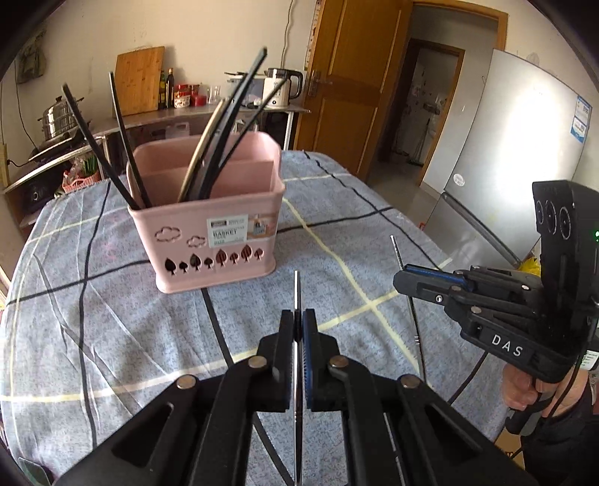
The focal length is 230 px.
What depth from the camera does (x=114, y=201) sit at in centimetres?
32.1

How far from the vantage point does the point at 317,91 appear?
1.14 m

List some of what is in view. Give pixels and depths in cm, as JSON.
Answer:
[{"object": "pink utensil basket", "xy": [210, 224], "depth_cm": 19.4}, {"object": "cloth-covered bench", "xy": [112, 337], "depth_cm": 16.9}]

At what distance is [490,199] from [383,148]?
2.59 m

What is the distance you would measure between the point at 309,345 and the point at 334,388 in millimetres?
23

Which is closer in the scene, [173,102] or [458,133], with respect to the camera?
[173,102]

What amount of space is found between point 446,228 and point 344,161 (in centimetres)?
105.3

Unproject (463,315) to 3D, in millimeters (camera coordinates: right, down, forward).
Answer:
(96, 34, 104)

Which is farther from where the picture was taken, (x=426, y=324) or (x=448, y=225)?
(x=448, y=225)

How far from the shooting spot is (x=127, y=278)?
0.22 m

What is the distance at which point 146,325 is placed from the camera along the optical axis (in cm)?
18.9

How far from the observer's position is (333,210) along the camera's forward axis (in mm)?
387

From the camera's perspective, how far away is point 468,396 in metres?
0.18

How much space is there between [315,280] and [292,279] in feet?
0.09

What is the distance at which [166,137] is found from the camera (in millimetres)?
1085

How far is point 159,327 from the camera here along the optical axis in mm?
192

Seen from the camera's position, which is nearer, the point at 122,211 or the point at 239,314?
the point at 239,314

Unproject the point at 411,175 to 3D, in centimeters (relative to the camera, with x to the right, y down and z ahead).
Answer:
(165.5, -117.0, 285.6)
